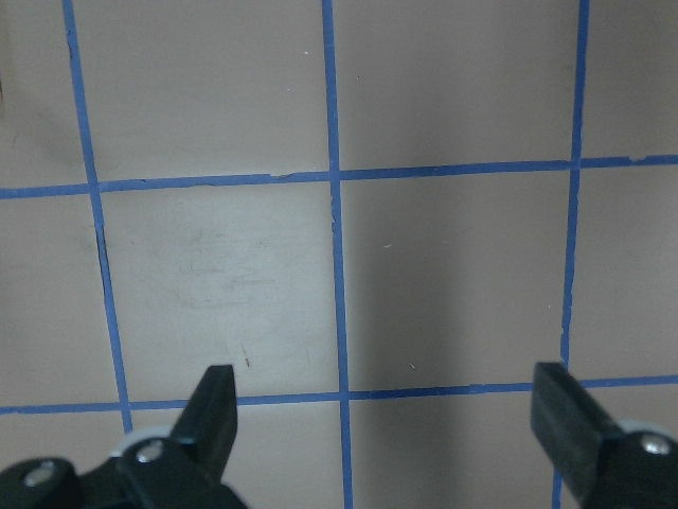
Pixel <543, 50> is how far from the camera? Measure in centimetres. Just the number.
46.8
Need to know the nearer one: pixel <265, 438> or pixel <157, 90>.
pixel <157, 90>
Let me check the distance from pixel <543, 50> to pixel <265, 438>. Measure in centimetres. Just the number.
49.0
